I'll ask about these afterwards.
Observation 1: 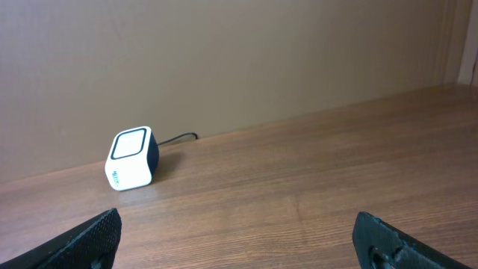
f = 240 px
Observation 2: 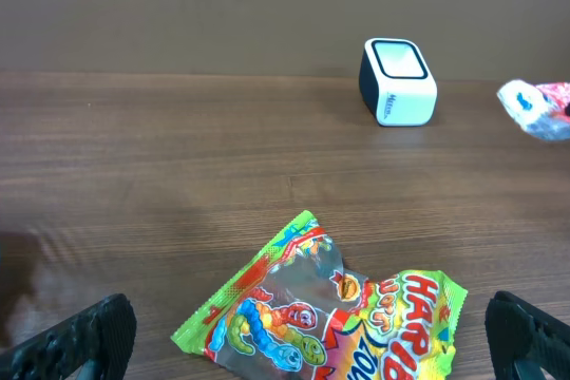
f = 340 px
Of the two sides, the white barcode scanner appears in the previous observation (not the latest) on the left.
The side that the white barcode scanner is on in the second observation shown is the right.
